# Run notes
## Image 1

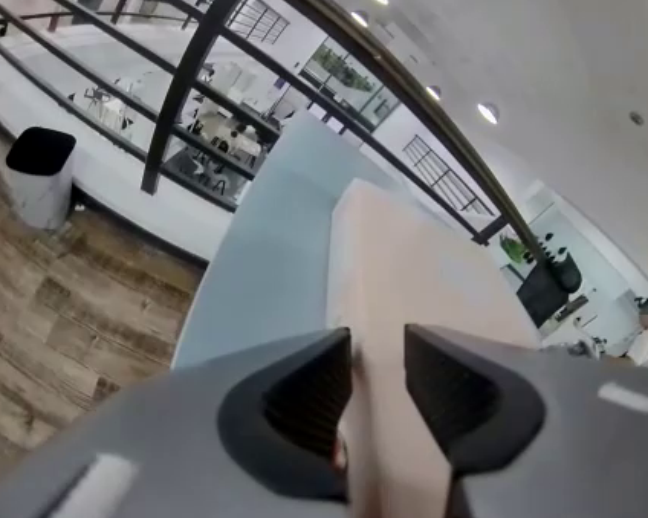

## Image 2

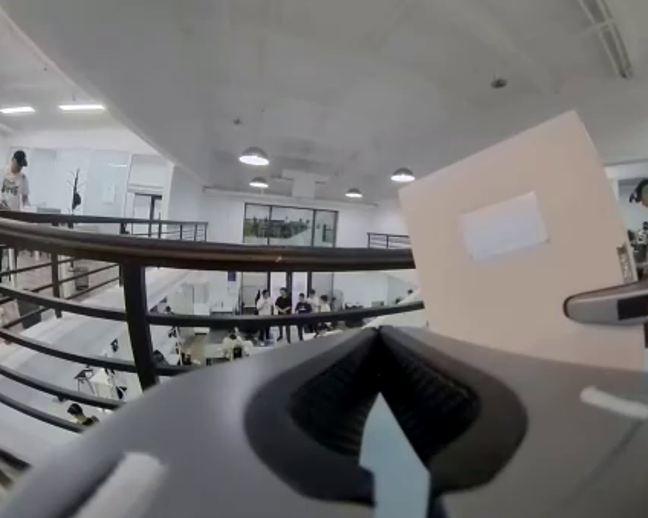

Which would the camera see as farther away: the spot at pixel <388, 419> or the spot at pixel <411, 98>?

The spot at pixel <411, 98>, by depth.

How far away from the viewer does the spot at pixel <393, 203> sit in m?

The depth is 6.66 m.

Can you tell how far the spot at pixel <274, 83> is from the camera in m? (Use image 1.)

About 5.23 m.

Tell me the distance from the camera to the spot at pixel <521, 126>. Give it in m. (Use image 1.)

The camera is 3.16 m from the spot at pixel <521, 126>.

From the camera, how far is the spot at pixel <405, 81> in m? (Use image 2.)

About 2.64 m.

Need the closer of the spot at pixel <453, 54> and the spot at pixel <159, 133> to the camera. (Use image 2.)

The spot at pixel <453, 54>, by the look of it.

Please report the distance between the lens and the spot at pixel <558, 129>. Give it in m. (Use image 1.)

I'd say 2.40 m.

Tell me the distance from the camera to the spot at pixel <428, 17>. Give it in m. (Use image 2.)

Approximately 1.48 m.

